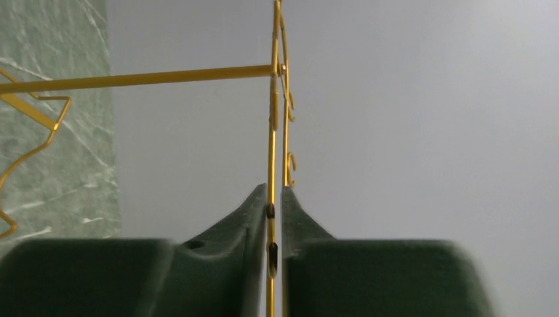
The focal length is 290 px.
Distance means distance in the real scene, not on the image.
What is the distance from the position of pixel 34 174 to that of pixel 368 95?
1.832 ft

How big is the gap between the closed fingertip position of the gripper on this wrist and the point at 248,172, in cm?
42.8

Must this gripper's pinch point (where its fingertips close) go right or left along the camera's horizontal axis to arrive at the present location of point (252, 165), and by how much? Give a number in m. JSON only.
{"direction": "left", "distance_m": 0.058}

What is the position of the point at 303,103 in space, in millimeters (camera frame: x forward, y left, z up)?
(573, -38, 108)

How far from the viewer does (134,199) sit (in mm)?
568

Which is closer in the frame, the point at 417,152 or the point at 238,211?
the point at 238,211

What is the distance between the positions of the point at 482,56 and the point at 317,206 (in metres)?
0.429

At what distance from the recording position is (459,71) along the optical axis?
548mm

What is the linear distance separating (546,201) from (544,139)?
0.120 meters

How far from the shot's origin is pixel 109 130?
21.86 inches

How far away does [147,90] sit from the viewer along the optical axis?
58.2 centimetres

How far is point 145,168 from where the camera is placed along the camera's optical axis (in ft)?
1.877

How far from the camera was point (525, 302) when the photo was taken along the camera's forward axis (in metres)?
0.550

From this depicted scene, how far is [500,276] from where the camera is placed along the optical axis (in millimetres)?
555

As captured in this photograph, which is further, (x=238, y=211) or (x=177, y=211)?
(x=177, y=211)

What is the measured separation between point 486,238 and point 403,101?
1.039 feet

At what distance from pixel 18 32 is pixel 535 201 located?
90.3 centimetres

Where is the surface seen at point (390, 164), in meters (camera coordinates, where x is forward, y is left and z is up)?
(0.570, -0.211, -0.014)

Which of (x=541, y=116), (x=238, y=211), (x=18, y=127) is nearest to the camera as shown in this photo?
(x=238, y=211)

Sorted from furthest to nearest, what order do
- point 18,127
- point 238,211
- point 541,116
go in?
1. point 541,116
2. point 18,127
3. point 238,211

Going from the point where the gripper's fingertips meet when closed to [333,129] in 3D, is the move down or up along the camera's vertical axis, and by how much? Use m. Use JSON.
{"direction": "up", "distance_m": 0.073}

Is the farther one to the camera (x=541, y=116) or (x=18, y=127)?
(x=541, y=116)

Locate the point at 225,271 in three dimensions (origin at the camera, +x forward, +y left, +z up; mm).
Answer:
(46, 10, -18)

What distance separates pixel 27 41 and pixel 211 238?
1.636 ft

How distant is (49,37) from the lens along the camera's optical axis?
1.428 ft

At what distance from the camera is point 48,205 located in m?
0.405

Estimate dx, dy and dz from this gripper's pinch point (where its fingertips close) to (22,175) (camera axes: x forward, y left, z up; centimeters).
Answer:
(22.1, 33.8, -0.5)
